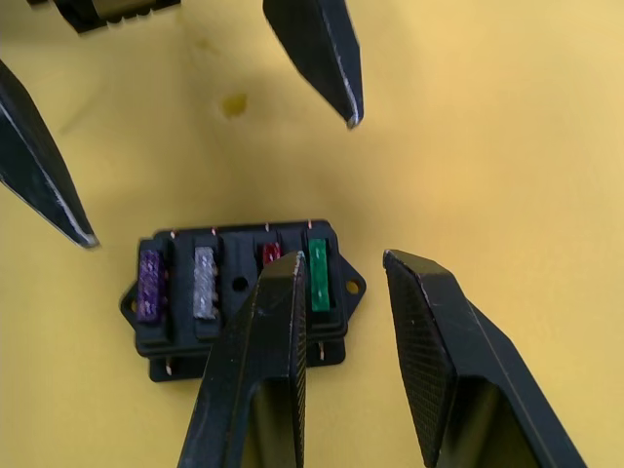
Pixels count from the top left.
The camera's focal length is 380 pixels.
- Does the camera see point <254, 391> from a shorter distance than point <65, 184>? (Y/N)
- Y
- Does the camera see point <225, 308> from a shorter distance than point <407, 362>? (Y/N)
- N
- Does the camera see point <288, 286> from a shorter distance than point <292, 52>? (Y/N)
- Y
- How far away does point <299, 433> sit from the point where this was shot?
- 6.5 centimeters
- What's the spatial distance between point <292, 52> and point <288, 286>?
- 7.8 centimeters
